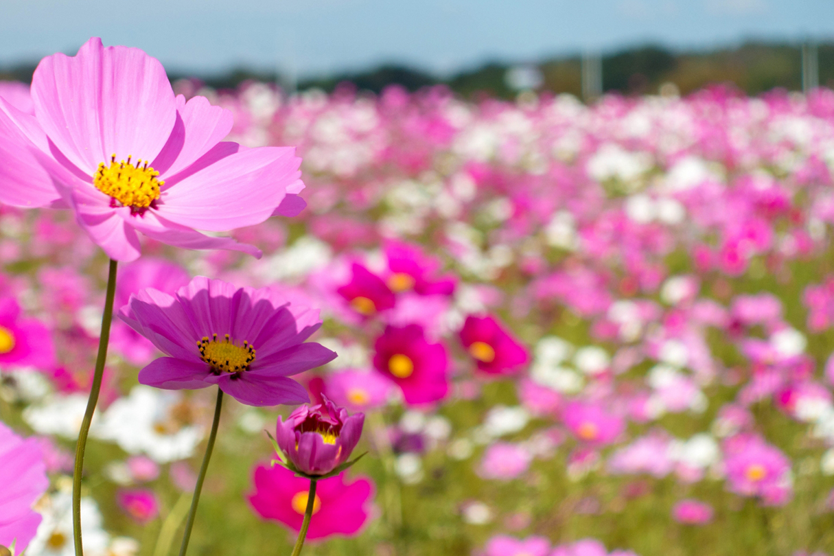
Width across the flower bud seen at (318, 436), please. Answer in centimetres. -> 1.8 cm
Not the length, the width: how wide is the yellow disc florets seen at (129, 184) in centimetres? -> 1.4 cm
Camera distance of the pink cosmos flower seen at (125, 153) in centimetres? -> 24.6 cm
